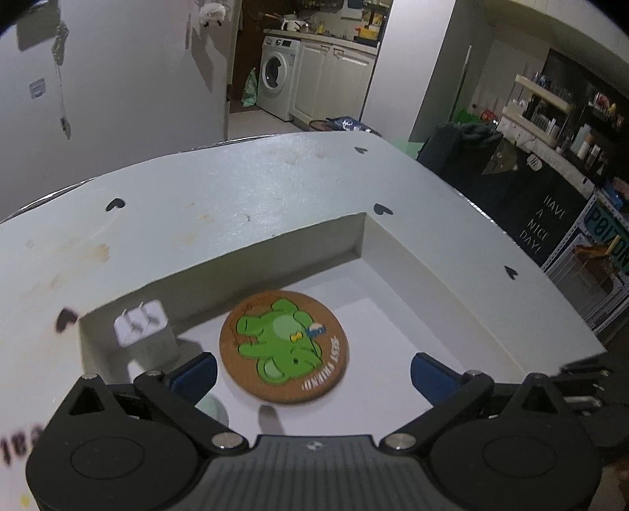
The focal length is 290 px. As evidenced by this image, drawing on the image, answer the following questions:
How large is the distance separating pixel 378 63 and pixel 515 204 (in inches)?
45.24

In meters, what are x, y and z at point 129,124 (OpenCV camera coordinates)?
(-0.607, -0.536, 0.716)

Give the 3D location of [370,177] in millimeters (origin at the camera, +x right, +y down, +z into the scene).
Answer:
(88, -172, 430)

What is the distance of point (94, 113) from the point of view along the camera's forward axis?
0.60m

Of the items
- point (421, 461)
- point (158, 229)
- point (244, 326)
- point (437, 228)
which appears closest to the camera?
point (421, 461)

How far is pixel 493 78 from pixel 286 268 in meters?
2.00

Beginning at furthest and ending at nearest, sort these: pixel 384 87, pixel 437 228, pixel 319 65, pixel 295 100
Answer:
pixel 295 100
pixel 319 65
pixel 384 87
pixel 437 228

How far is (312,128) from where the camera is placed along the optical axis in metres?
1.86

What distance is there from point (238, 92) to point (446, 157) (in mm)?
2912

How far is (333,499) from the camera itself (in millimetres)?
43

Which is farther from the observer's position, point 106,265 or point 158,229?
point 158,229

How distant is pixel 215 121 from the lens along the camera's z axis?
913 millimetres

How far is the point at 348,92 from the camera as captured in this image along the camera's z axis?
1.69 meters

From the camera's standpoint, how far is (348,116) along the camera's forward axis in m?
1.79

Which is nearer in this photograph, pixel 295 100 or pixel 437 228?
pixel 437 228

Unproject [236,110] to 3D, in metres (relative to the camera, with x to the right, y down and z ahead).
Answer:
(-0.773, -1.764, 2.467)

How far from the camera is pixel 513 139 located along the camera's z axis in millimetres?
1059

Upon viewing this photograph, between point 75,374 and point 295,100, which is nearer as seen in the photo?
point 75,374

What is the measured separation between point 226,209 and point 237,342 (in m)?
0.18

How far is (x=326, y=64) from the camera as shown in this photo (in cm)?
171.0

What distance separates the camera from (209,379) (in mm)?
123

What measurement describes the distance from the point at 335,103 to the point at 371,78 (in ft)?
1.35

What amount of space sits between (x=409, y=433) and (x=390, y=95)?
1854 mm
